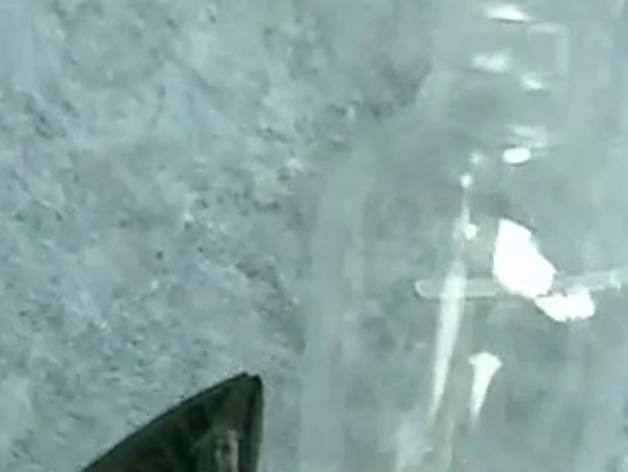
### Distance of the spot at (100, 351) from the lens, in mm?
160

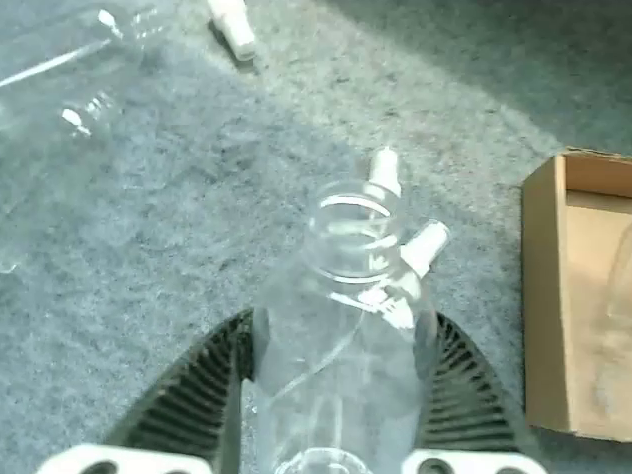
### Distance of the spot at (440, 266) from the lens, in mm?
273

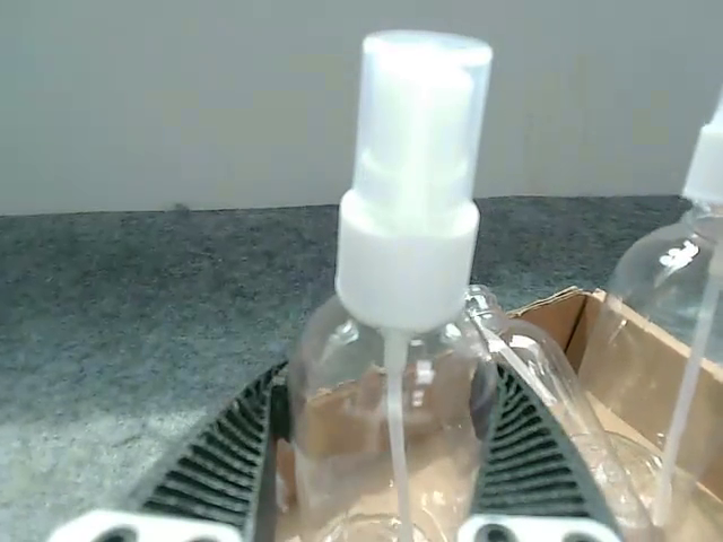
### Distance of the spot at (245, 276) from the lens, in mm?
275

